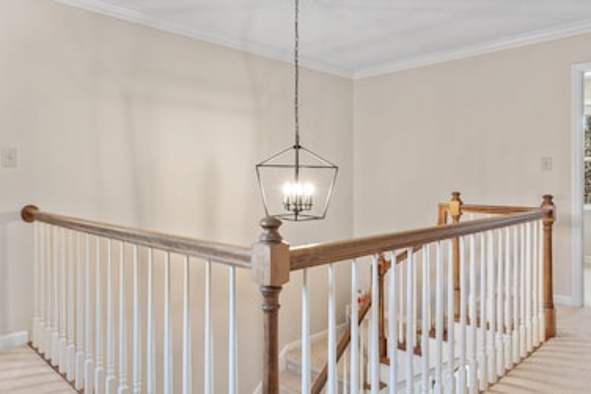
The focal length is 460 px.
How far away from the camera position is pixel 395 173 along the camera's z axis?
509 centimetres

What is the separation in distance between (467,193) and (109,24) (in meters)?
3.50

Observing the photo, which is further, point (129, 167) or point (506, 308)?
point (129, 167)

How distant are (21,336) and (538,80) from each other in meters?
4.45

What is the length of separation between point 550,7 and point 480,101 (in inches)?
42.4

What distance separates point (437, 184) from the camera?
4.79 m

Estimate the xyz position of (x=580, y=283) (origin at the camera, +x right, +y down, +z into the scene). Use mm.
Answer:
(2276, 693, 3983)

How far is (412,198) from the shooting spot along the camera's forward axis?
4971mm

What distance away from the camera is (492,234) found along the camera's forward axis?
241 centimetres

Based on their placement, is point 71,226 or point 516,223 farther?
point 516,223

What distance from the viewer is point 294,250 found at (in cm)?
132

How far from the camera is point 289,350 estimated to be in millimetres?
4431

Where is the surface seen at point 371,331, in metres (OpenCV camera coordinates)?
(0.25, 0.46, 1.61)

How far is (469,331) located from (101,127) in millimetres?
2601

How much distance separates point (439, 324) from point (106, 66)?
2699mm

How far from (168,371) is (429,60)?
4145mm

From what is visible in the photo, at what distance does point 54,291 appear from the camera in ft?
8.25

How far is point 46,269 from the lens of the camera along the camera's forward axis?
8.65ft

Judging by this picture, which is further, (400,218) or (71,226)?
(400,218)

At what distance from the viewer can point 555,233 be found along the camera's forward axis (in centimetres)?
407

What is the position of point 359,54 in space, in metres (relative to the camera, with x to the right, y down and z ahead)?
(0.62, -1.44, 4.67)

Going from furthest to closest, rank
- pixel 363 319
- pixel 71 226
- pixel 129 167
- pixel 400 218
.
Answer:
pixel 400 218, pixel 363 319, pixel 129 167, pixel 71 226

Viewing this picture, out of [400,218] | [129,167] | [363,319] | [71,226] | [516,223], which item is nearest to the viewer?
[71,226]
